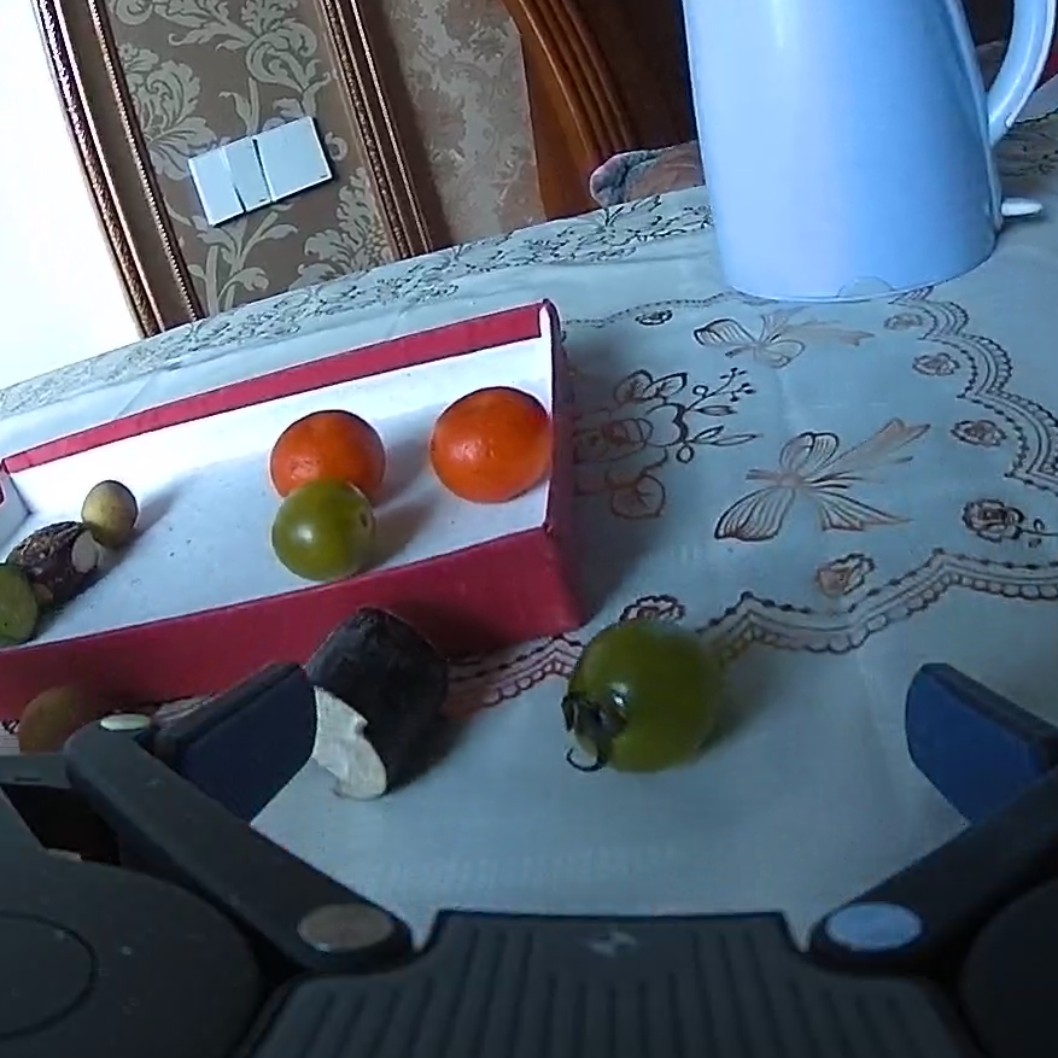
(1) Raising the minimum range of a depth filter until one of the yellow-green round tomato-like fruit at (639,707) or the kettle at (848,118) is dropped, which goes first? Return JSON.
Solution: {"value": "the yellow-green round tomato-like fruit"}
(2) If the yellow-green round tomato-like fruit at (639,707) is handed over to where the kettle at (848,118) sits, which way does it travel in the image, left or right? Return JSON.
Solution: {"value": "right"}
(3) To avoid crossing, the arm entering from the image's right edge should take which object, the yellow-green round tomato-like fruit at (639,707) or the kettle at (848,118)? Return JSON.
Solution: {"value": "the kettle"}
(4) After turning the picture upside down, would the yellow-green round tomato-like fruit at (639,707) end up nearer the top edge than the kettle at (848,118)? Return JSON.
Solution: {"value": "yes"}
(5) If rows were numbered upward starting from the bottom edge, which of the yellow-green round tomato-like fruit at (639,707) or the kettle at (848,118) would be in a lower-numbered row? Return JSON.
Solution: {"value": "the yellow-green round tomato-like fruit"}
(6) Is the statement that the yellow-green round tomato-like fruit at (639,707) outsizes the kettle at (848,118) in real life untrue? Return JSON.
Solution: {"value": "yes"}
